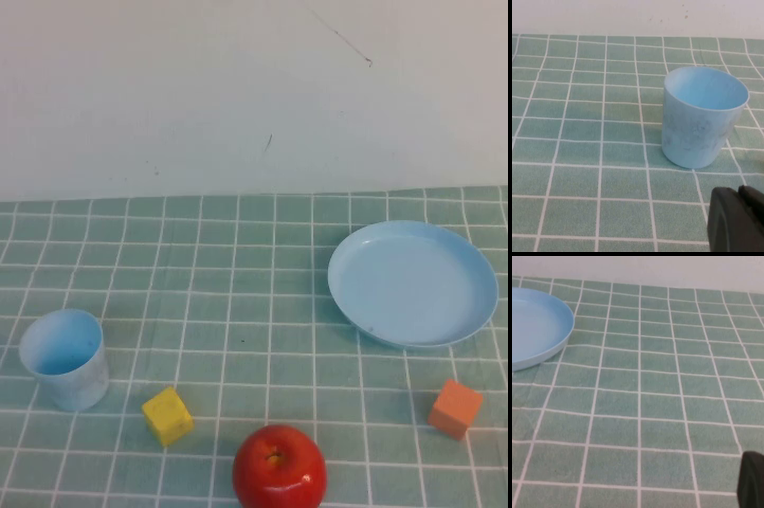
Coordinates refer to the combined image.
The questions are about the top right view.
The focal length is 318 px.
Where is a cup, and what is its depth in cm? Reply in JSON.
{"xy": [703, 123], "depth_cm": 29.6}
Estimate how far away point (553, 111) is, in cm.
39.3
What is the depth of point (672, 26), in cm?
54.3
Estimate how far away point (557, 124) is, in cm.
37.6
